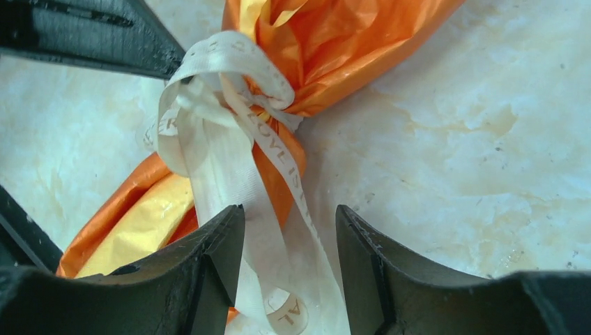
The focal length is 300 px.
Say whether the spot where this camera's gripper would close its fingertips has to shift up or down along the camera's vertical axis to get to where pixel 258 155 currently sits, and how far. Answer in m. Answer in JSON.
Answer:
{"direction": "up", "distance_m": 0.028}

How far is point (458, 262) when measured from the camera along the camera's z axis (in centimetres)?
18.2

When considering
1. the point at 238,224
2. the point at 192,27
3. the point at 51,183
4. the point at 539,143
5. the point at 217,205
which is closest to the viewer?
the point at 238,224

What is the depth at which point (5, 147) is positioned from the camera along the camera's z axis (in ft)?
1.064

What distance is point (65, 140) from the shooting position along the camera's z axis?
297 mm

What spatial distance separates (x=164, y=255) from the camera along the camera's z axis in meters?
0.085

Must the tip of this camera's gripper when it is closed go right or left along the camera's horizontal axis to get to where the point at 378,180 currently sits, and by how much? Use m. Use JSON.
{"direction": "right", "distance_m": 0.059}

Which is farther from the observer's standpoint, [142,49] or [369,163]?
[369,163]

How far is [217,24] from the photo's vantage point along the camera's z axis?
26.0cm

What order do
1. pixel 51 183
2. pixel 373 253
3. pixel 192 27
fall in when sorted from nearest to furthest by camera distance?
pixel 373 253
pixel 192 27
pixel 51 183

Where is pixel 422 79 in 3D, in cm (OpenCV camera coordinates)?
(8.6, -6.0, 20.2)

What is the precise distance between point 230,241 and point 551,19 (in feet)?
0.752

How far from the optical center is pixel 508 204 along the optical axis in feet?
0.583

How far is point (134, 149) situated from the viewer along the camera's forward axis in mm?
269

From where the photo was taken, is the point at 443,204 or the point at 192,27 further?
the point at 192,27

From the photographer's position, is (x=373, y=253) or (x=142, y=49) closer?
(x=373, y=253)

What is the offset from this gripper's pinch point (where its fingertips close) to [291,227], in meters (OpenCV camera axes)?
(0.001, 0.020, 0.066)

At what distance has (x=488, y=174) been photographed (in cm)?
18.3

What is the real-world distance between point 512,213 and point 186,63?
0.639 ft

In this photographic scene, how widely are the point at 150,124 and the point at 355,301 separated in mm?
237

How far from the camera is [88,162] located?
11.20 inches

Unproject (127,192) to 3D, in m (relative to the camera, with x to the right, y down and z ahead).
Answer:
(-0.098, 0.014, 0.175)

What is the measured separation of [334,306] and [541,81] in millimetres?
191

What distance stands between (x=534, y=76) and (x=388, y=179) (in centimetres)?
10.8

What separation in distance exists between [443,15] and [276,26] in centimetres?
8.5

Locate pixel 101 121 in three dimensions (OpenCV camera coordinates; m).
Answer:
(-0.186, -0.046, 0.286)

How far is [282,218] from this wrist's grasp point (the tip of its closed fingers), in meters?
0.032
